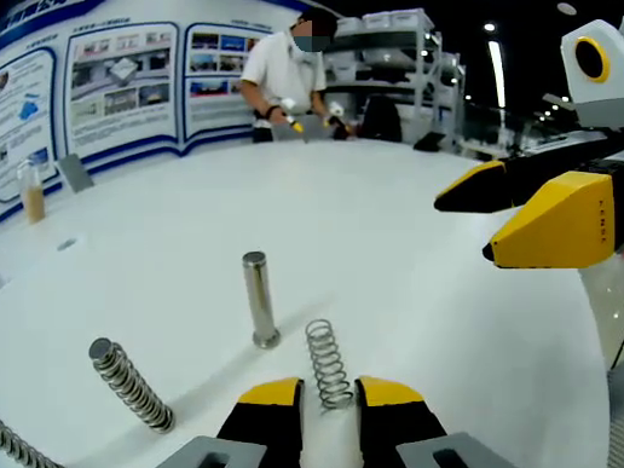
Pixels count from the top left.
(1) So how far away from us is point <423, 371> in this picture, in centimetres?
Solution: 12.0
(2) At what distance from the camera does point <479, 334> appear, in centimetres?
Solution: 14.0
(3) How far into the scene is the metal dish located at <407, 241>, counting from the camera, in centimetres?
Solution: Not in view.
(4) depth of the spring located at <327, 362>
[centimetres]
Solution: 13.0
